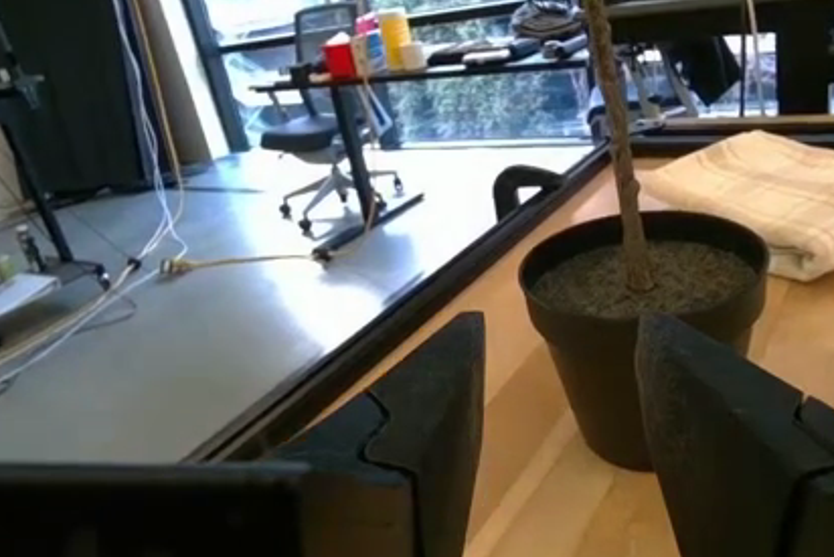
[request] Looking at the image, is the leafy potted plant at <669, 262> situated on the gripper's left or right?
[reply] I'm going with right.
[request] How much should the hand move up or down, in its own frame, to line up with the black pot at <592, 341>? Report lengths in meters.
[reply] You'd move 0.09 meters down.
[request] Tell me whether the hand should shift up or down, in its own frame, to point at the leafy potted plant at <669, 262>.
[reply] You'd move down.
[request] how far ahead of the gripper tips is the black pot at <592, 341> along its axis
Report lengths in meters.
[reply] About 0.15 meters.
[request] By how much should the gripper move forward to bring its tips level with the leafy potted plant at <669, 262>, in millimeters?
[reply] 227 millimeters forward.
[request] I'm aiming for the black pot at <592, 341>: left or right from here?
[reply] The answer is right.
